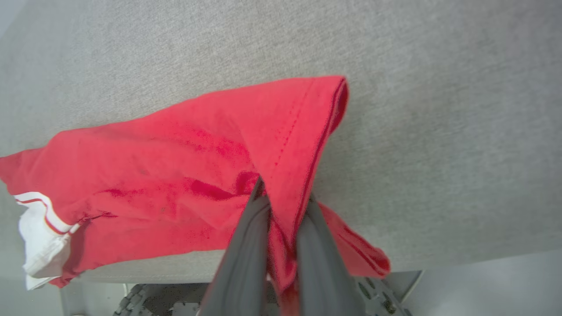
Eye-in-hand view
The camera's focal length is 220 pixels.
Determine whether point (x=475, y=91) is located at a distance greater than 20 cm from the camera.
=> No.
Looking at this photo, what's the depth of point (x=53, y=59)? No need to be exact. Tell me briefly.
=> The camera is separated from point (x=53, y=59) by 26 cm.
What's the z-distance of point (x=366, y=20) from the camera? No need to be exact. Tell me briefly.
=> The z-distance from the camera to point (x=366, y=20) is 13 cm.
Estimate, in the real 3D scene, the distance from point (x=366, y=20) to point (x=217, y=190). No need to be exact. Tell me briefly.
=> The vector from point (x=366, y=20) to point (x=217, y=190) has a length of 15 cm.
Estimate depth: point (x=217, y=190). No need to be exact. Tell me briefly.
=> From the lens, point (x=217, y=190) is about 16 cm away.
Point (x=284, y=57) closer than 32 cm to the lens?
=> Yes.
